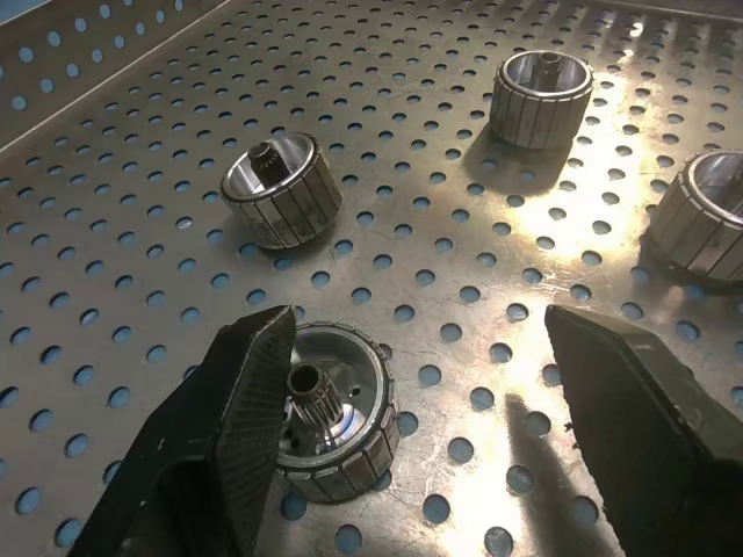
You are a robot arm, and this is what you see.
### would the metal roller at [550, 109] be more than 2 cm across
yes

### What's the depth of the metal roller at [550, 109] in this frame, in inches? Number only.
6.4

